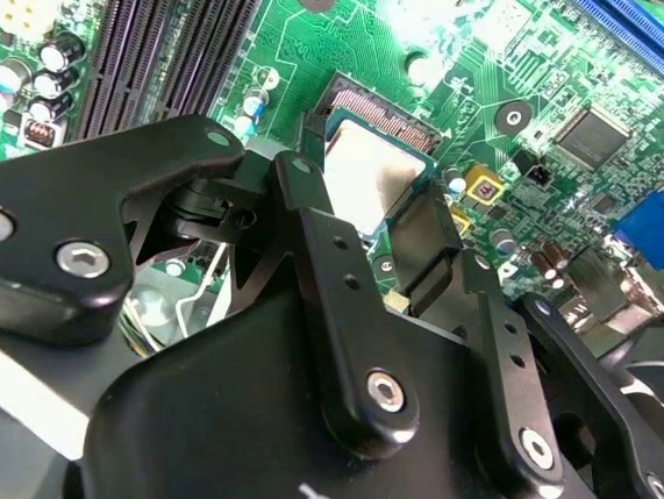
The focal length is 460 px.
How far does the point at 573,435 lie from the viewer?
108 mm

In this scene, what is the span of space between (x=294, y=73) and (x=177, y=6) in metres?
0.04

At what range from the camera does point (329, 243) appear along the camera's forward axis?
0.09 metres

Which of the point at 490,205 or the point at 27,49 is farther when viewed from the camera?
the point at 490,205

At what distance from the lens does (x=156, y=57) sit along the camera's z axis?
138mm

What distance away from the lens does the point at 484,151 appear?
0.528 ft

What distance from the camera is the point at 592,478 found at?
0.10 m

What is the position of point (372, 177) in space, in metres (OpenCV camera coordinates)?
(0.013, -0.024, 0.153)

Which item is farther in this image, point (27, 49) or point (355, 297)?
point (27, 49)

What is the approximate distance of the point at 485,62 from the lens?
0.466ft

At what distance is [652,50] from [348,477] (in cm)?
14.6

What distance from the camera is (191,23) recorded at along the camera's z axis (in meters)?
0.13

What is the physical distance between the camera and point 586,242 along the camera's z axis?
0.19 metres

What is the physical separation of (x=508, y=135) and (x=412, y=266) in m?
0.06

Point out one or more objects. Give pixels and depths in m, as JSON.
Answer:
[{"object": "cpu", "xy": [364, 165], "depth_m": 0.150}, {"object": "black socket", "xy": [375, 105], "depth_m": 0.148}]

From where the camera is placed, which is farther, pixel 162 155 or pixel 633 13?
pixel 633 13

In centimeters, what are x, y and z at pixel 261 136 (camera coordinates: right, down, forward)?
(-2.4, -3.8, 15.7)
